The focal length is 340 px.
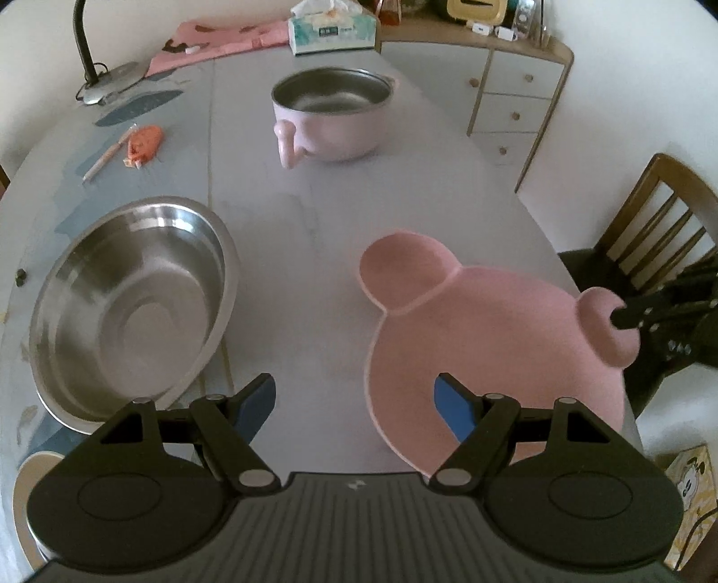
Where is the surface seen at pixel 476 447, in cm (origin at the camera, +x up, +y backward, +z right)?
(-3.5, -6.9, 2.8)

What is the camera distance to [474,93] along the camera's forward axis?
2.348 feet

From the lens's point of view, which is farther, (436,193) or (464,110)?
(464,110)

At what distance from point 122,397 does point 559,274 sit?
1.285ft

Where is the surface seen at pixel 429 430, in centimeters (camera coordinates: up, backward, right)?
(-8.1, -19.1, 4.5)

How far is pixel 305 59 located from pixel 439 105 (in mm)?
375

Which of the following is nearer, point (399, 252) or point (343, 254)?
point (399, 252)

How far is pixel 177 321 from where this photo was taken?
0.243m

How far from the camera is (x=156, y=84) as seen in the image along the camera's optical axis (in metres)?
0.490

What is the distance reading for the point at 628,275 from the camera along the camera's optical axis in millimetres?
688

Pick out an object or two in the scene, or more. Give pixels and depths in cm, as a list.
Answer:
- pink bear-shaped plate (485, 341): 22.9 cm
- shiny metal bowl (130, 310): 24.4 cm
- pink pot (332, 117): 27.1 cm
- table (292, 224): 29.5 cm

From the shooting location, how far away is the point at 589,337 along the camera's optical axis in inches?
8.63

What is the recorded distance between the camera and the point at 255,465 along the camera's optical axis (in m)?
0.063

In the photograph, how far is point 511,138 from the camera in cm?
88.9

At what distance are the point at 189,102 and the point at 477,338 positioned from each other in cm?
53.9

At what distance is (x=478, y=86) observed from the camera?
0.697 m

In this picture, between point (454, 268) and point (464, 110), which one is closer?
point (454, 268)

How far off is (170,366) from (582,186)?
3.631 ft
